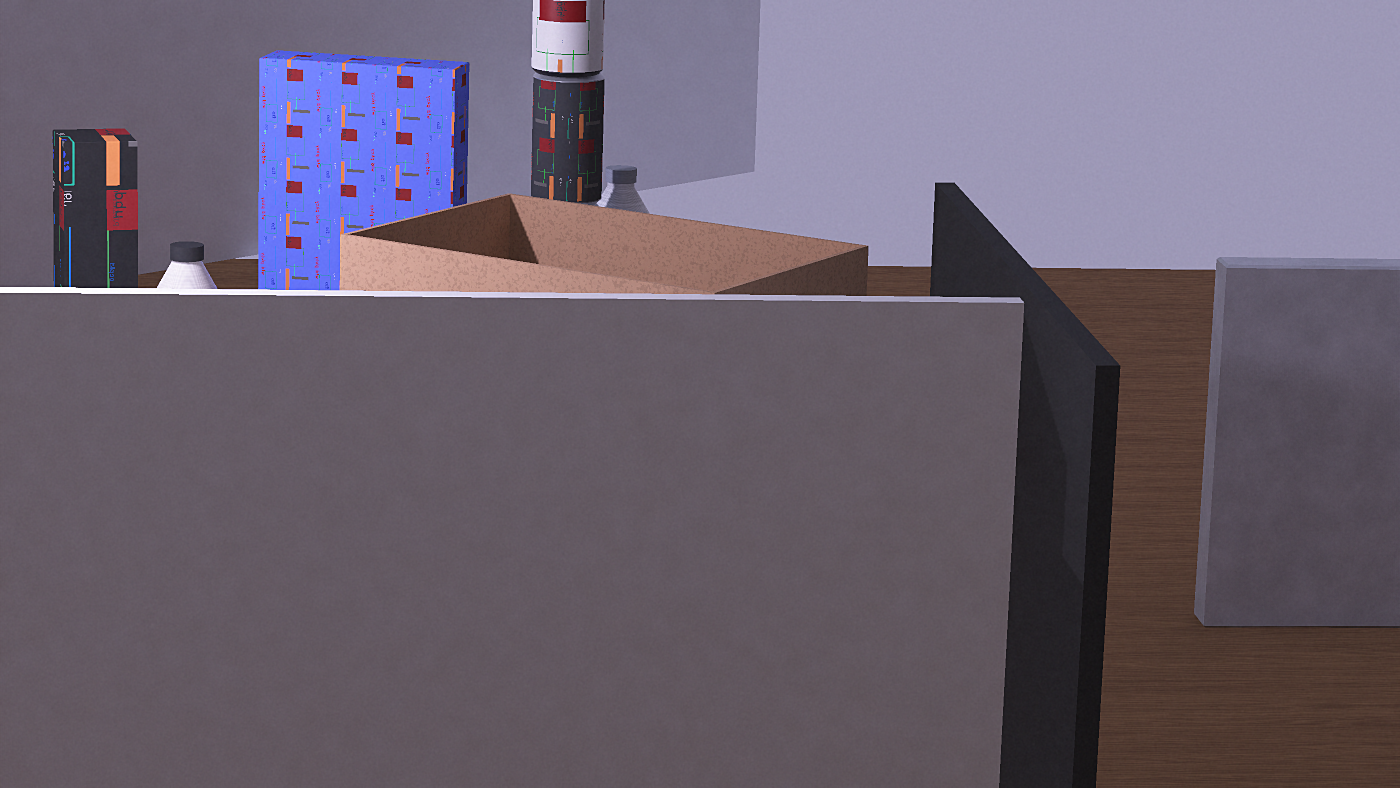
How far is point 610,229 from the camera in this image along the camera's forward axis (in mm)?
3503

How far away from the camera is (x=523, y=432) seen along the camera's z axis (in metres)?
2.979

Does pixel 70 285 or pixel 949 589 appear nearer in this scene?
pixel 949 589

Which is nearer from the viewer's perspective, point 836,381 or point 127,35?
point 836,381

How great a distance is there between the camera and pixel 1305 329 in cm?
553.4

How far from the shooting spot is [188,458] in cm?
295.8

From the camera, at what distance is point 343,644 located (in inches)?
118.29

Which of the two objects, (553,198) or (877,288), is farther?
(877,288)

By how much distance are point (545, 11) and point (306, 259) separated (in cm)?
33.7

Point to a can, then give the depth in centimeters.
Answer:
(567, 138), 355.2 centimeters

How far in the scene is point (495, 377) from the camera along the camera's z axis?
2967 mm

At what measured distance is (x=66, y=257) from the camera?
3.507m

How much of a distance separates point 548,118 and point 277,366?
2.211 feet

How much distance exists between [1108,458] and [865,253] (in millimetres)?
356

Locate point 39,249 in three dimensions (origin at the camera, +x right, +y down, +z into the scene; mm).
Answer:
(-1307, -286, 7627)

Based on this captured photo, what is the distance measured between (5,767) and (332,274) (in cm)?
77.4

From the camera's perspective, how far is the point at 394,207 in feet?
11.827

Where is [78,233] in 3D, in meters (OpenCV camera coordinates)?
(-0.565, -0.146, 3.505)
